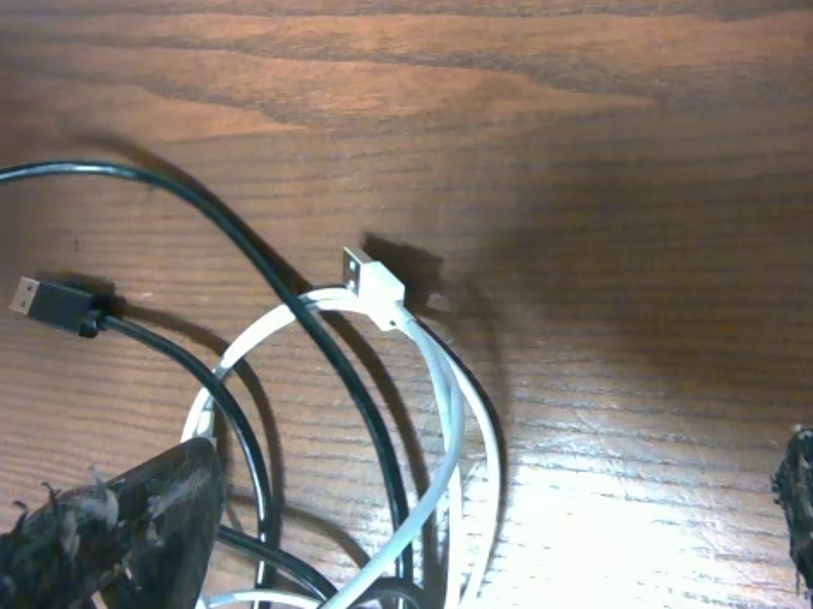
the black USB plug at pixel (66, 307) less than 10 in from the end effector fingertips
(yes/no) yes
